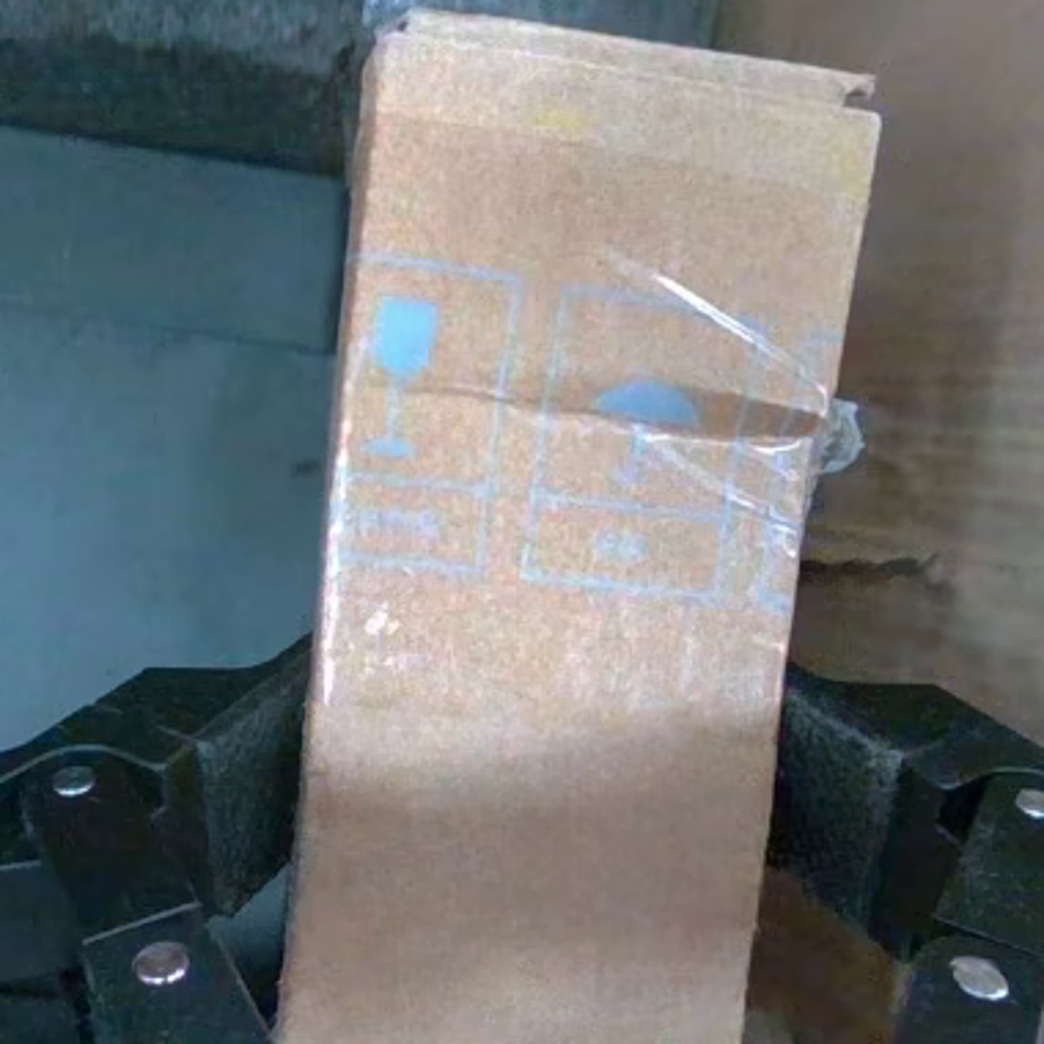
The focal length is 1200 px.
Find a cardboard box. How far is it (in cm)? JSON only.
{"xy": [608, 182], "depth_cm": 12.1}
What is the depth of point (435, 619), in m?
0.12
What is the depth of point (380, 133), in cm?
11.9
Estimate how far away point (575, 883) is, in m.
0.13
